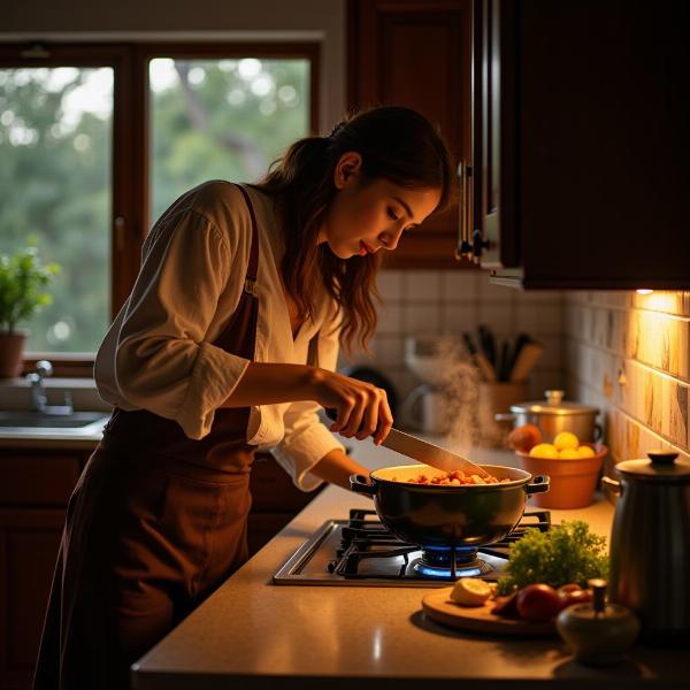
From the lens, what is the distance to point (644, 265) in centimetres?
132

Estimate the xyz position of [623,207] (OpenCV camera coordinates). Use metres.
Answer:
(0.34, -0.17, 1.33)

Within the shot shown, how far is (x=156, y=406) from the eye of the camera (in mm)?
1537

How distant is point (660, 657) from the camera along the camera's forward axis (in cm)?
124

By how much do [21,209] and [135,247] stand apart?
52 cm

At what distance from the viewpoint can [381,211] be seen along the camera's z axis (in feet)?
5.80

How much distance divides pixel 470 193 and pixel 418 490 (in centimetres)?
51

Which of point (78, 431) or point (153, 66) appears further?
point (153, 66)

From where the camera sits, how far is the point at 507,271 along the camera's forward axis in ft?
4.90

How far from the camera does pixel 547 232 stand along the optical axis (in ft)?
4.36

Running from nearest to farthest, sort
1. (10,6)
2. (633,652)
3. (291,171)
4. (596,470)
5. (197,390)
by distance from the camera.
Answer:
(633,652) → (197,390) → (291,171) → (596,470) → (10,6)

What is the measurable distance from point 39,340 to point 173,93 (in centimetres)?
104

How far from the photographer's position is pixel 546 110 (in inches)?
52.2

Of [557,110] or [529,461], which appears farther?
[529,461]

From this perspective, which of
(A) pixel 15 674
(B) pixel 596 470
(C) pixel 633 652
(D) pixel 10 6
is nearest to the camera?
(C) pixel 633 652

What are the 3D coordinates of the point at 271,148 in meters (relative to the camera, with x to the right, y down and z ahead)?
(-0.27, -0.73, 4.00)

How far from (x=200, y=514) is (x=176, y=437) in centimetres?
14

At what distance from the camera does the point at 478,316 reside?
147 inches

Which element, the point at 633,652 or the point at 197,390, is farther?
the point at 197,390

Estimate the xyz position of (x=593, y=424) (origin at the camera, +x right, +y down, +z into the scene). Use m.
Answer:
(0.58, 0.19, 2.51)

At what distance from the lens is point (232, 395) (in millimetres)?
1566

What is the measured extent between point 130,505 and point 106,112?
2520 millimetres

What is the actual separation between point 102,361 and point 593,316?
151cm
